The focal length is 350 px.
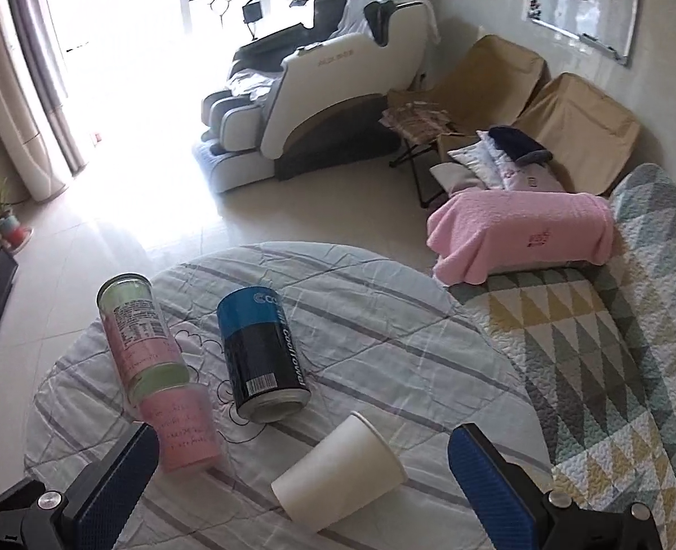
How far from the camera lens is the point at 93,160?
6.945 ft

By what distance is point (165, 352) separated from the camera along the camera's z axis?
0.274m

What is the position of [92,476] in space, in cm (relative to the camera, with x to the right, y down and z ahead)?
(-6.4, 5.1, 6.3)

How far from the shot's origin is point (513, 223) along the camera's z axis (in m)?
0.769

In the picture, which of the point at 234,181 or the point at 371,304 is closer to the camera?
the point at 371,304

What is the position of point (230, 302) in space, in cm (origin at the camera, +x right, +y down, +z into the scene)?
(-9.9, 2.4, 30.8)

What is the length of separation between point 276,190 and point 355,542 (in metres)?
1.695

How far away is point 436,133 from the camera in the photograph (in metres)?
1.447

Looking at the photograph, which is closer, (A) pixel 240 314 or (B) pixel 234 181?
(A) pixel 240 314

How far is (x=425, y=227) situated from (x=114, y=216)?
5.368 ft

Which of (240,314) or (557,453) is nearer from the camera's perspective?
(240,314)

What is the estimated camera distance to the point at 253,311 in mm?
299

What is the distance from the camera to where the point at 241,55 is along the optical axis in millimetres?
1678

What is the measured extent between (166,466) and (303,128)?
63.85 inches

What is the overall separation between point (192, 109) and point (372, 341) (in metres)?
2.792

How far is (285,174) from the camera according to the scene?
5.799 ft

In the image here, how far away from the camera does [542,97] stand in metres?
1.180

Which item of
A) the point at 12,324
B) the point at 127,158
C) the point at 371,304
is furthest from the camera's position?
the point at 127,158

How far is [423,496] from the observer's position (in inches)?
9.83

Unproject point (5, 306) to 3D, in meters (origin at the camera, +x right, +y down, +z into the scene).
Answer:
(-1.724, 0.076, 1.194)

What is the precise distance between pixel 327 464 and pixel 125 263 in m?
1.532

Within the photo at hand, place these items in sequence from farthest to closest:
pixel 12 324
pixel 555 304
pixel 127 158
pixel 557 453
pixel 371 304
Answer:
pixel 127 158 > pixel 12 324 > pixel 555 304 > pixel 557 453 > pixel 371 304

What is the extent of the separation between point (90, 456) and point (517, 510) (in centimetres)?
36.1
